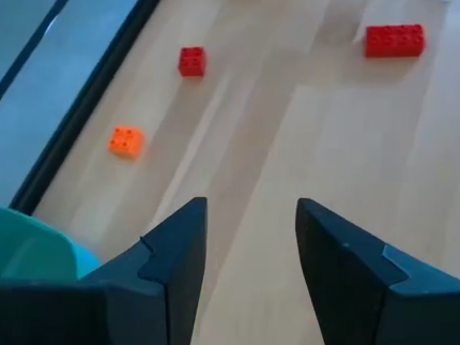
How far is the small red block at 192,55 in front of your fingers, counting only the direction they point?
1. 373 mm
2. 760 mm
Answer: 1.
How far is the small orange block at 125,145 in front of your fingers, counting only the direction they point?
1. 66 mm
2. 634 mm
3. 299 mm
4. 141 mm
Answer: 3.
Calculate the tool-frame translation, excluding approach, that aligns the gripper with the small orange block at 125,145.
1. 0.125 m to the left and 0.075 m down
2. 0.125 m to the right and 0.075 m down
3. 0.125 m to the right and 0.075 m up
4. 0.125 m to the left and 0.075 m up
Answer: 1.
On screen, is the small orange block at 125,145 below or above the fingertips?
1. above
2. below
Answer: 1.
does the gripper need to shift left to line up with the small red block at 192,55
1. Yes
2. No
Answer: 1.
